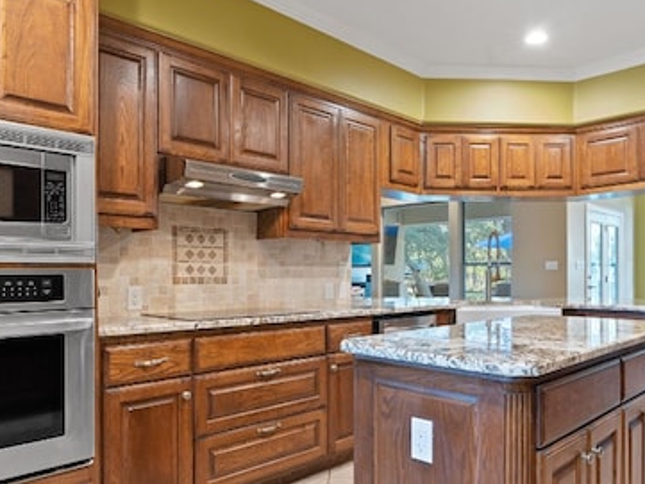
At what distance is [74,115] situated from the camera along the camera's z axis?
7.30ft

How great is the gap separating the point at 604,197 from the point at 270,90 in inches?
107

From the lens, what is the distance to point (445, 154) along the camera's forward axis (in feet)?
14.2

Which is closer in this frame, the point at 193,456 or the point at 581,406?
the point at 581,406

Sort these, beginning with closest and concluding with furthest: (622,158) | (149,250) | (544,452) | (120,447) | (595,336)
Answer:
(544,452), (595,336), (120,447), (149,250), (622,158)

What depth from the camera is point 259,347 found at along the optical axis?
2745mm

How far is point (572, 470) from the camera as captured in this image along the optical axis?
1.45 m

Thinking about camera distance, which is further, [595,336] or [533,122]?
[533,122]

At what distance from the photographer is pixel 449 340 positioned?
1751 mm

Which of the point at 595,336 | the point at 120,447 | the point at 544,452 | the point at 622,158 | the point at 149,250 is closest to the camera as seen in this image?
the point at 544,452

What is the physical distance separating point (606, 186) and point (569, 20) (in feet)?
4.19

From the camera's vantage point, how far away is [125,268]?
3.00 meters

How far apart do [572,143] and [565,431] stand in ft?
11.1

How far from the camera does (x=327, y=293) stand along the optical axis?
3.95 m

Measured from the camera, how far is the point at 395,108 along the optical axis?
13.5 ft

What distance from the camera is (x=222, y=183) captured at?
2.84 metres

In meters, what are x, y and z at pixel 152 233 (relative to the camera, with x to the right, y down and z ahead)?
(-0.90, -0.04, 3.11)

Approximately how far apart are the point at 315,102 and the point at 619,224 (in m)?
6.97

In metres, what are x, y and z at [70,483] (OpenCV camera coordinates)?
(-0.93, 0.90, 2.12)

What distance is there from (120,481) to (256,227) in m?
1.71

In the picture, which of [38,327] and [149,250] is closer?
[38,327]

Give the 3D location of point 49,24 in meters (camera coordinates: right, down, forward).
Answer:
(-0.98, -0.78, 2.20)

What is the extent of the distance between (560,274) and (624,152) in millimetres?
3095
